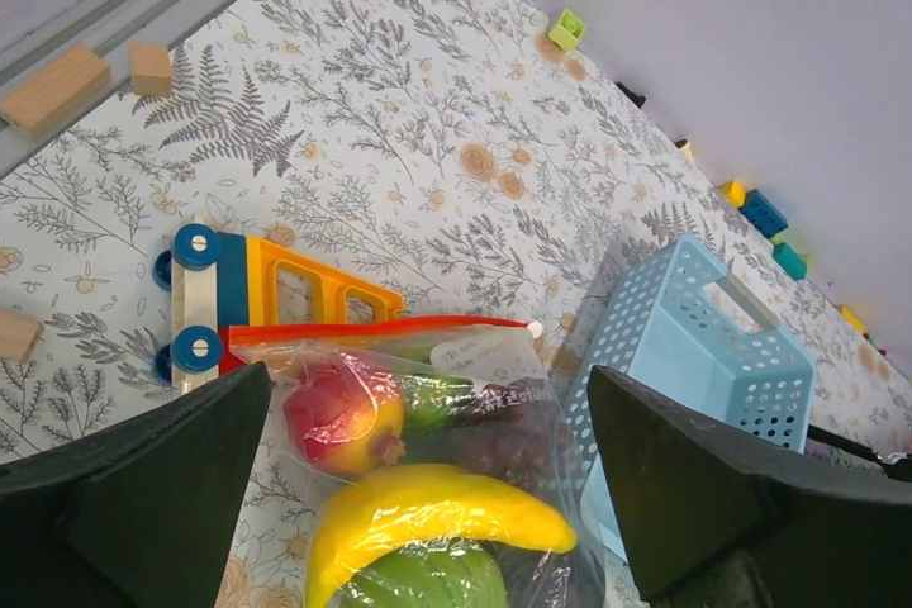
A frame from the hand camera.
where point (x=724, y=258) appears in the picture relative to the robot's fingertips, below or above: above
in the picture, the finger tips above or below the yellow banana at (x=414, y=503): above
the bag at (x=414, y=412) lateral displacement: 0.9 centimetres left
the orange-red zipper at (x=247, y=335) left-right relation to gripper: left
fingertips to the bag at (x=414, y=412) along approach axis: 7.7 centimetres
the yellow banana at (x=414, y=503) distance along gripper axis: 2.1 centimetres
